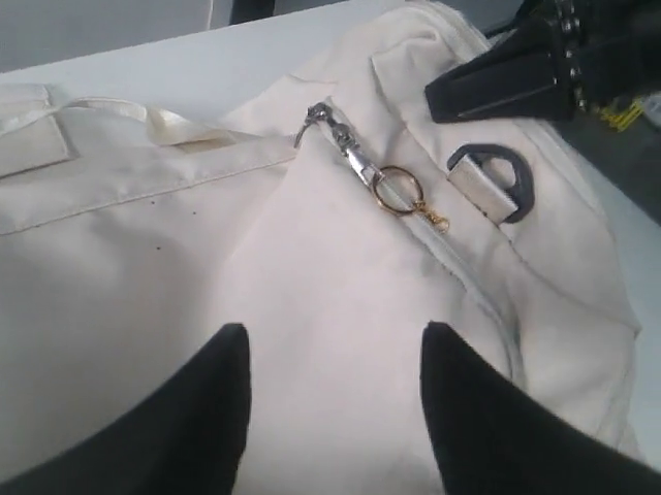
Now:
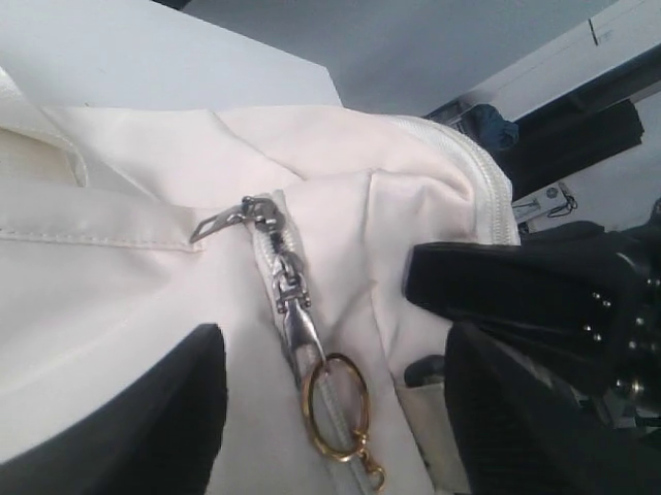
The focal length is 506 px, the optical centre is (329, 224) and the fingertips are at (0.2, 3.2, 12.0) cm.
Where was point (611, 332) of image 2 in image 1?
[560, 72]
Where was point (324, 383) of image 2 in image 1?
[384, 181]
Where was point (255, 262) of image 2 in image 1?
[325, 138]
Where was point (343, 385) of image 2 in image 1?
[400, 181]
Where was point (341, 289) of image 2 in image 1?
[380, 131]
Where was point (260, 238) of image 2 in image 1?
[323, 125]
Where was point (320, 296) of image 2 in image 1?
[369, 141]
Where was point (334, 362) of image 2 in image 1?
[388, 170]
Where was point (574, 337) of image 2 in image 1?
[545, 89]
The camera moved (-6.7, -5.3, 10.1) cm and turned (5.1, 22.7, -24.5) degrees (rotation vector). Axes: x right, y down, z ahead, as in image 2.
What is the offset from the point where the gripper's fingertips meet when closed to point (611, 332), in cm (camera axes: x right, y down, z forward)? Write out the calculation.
Same point in image 1: (560, 72)
Lens distortion: small
Without the rotation = (560, 72) rotated by (-5.1, -22.7, 24.5) degrees = (376, 189)
Parallax in x = 376 - 611 = -235 px
Pixels from centre = 376 - 329 = 47 px
Depth = (focal length · move right - pixels from centre · move ahead) / parallax = (506 · (-6.7) - 47 · 10.1) / (-235) = (-3390.2 - 474.7) / (-235) = -3864.9 / (-235) = 16.4 cm
Right of the camera = (x - centre x) · depth / focal length = (611 - 329) · 16.4 / 506 = 9.1 cm
Down from the camera = (y - centre y) · depth / focal length = (332 - 224) · 16.4 / 506 = 3.5 cm
From the fingertips = (right, down, depth) - fingertips = (9.1, 3.5, 16.4) - (0.2, 3.2, 12.0) = (8.9, 0.3, 4.4) cm
Is that point where the fingertips would close? no
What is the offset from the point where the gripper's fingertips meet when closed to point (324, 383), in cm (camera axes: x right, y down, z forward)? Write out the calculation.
Same point in image 1: (384, 181)
Lens distortion: small
Without the rotation = (384, 181) rotated by (-5.1, -22.7, 24.5) degrees = (189, 209)
Parallax in y = 209 - 383 = -174 px
Pixels from centre = 209 - 224 = -15 px
Depth = (focal length · move down - pixels from centre · move ahead) / parallax = (506 · (-5.3) - (-15) · 10.1) / (-174) = (-2681.8 - (-151.5)) / (-174) = -2530.3 / (-174) = 14.5 cm
Right of the camera = (x - centre x) · depth / focal length = (324 - 329) · 14.5 / 506 = -0.1 cm
Down from the camera = (y - centre y) · depth / focal length = (383 - 224) · 14.5 / 506 = 4.6 cm
From the fingertips = (right, down, depth) - fingertips = (-0.1, 4.6, 14.5) - (0.2, 3.2, 12.0) = (-0.3, 1.4, 2.5) cm
Is that point where the fingertips would close? no
